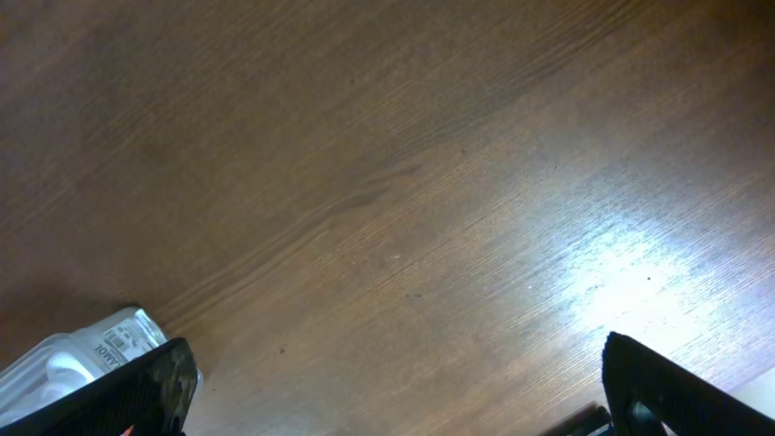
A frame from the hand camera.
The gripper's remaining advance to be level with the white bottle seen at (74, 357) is 0.156 meters.
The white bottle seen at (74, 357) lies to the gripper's left.
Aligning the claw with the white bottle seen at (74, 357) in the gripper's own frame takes 0.241 meters to the left and 0.154 meters down.
